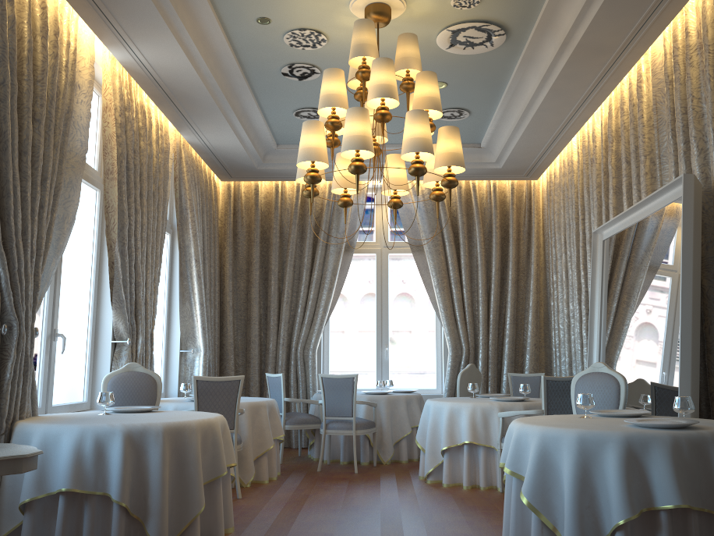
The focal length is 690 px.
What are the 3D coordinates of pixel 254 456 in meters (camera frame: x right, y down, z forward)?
(-1.06, 1.95, 7.21)

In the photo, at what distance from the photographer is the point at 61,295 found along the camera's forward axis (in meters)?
7.10

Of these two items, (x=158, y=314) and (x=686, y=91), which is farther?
(x=158, y=314)

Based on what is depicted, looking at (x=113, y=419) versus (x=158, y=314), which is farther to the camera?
(x=158, y=314)

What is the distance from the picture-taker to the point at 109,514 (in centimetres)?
439

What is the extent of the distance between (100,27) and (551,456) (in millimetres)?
4969

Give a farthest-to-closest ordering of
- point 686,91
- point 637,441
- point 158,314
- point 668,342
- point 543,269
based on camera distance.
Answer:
point 543,269
point 158,314
point 686,91
point 668,342
point 637,441

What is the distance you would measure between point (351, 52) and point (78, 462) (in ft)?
12.0

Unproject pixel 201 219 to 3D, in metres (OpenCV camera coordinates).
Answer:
(-2.14, -0.67, 9.55)

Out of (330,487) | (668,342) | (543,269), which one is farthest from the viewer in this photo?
(543,269)

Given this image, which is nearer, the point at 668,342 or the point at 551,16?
the point at 668,342

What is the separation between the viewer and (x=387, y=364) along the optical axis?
1081cm

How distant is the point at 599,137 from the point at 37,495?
6843mm

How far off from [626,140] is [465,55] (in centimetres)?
189

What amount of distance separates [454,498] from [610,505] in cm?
266

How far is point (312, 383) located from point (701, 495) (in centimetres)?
691

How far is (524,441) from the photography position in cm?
437

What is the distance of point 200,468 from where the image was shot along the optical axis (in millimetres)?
4647

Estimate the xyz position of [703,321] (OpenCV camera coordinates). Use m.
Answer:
(2.70, 0.42, 5.35)

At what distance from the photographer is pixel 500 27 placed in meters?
6.41

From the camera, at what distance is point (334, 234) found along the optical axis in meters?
10.6

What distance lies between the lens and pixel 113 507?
171 inches

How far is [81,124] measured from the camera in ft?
19.9
